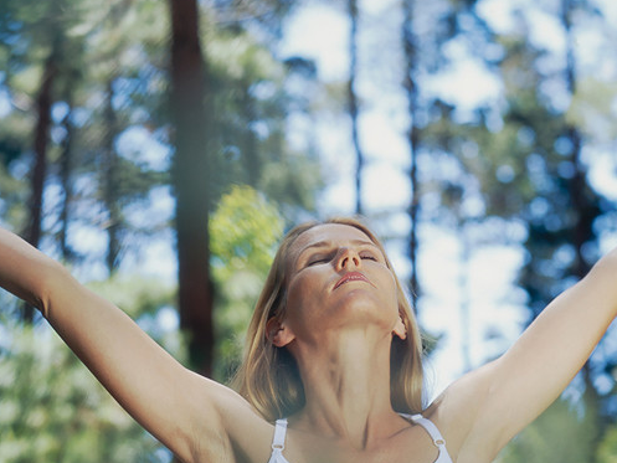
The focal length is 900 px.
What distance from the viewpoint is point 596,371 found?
18631 millimetres

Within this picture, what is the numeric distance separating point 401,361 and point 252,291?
5.33 metres

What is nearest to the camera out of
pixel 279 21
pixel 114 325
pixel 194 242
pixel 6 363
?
pixel 114 325

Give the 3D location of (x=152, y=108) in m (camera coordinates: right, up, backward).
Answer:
(-1.41, 1.10, -8.29)

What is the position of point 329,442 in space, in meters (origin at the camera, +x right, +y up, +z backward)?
(0.05, -0.55, -2.32)

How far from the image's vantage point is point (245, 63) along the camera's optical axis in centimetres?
990

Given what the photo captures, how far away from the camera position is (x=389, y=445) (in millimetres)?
2306

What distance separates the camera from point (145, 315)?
853 centimetres

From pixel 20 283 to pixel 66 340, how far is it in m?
0.17

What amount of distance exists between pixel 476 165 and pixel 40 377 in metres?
13.8

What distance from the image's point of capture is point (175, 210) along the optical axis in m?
7.20

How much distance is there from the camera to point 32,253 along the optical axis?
2.19 meters

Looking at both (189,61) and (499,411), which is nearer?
(499,411)

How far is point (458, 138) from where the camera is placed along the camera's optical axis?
66.7 ft

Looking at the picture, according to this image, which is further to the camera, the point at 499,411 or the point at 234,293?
the point at 234,293

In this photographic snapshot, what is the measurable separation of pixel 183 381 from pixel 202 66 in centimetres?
576

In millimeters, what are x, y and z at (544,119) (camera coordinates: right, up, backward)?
(5285, 2492, -20270)

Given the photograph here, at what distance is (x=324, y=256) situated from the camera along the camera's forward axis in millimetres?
2513

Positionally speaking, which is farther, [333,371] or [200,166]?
[200,166]

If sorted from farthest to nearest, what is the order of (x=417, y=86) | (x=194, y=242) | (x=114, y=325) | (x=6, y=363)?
1. (x=417, y=86)
2. (x=6, y=363)
3. (x=194, y=242)
4. (x=114, y=325)

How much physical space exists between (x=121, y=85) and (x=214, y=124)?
180 centimetres

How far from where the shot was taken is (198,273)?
7067mm

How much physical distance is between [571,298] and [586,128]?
1545 cm
